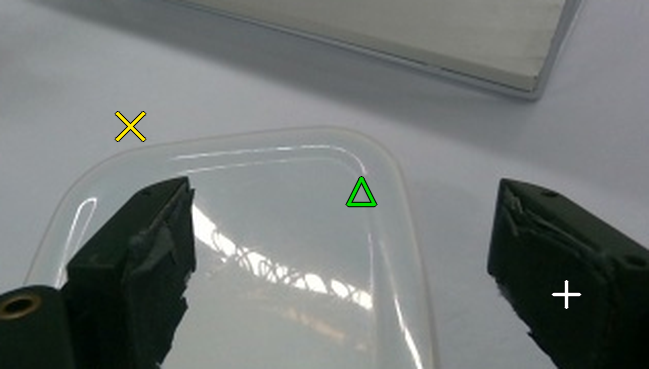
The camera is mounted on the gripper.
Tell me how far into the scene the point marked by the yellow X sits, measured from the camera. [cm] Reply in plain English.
Relative to the camera, the point marked by the yellow X sits at a depth of 27.5 centimeters.

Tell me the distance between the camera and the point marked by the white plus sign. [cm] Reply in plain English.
Seen from the camera, the point marked by the white plus sign lies at a depth of 7.7 centimeters.

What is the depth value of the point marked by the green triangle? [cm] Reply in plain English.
The point marked by the green triangle has a depth from the camera of 22.9 centimeters.

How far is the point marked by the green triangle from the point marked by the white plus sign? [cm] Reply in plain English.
Measured in 3D, the distance from the point marked by the green triangle to the point marked by the white plus sign is 15.4 centimeters.

